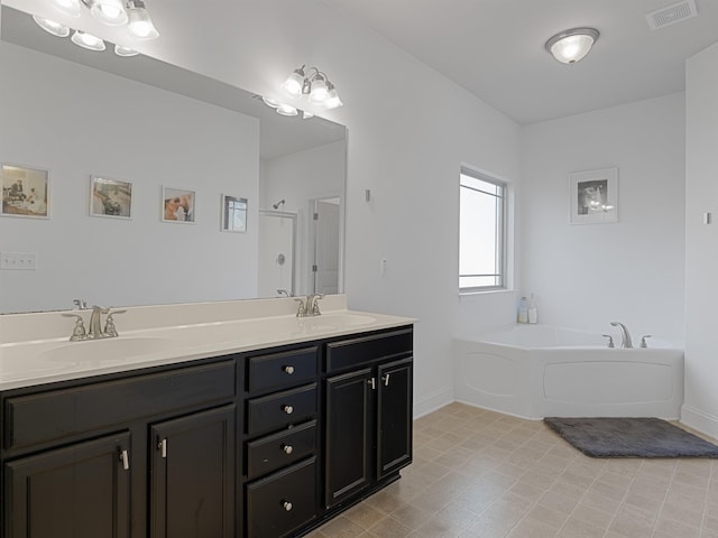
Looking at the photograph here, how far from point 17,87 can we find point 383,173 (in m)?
1.99

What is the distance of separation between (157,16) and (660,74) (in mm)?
3731

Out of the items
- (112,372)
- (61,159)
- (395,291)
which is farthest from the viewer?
(395,291)

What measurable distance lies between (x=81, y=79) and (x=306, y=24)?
4.23 ft

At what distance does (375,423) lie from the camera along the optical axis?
2.03m

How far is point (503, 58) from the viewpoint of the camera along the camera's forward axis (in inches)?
124

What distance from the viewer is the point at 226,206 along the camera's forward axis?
6.77ft

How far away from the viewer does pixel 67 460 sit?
44.1 inches

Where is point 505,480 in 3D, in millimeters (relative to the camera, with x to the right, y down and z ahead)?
(809, 1169, 2275)

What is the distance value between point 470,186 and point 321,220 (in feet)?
6.85

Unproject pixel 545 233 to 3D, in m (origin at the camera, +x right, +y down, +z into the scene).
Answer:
(2.05, -0.39, 4.51)

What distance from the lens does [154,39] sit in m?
1.75

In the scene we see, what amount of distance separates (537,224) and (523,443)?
261cm

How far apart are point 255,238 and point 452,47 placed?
6.78ft

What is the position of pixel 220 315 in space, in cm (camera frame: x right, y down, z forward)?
(-68, 23, 201)

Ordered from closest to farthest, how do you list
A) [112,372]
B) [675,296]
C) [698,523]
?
1. [112,372]
2. [698,523]
3. [675,296]

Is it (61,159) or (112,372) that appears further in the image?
(61,159)

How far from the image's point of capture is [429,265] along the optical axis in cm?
332

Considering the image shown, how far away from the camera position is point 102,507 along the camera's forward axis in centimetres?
118

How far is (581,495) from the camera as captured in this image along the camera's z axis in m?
2.10

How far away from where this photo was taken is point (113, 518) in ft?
3.95

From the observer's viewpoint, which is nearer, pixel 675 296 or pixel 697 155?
pixel 697 155

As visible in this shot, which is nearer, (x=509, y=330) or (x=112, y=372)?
(x=112, y=372)
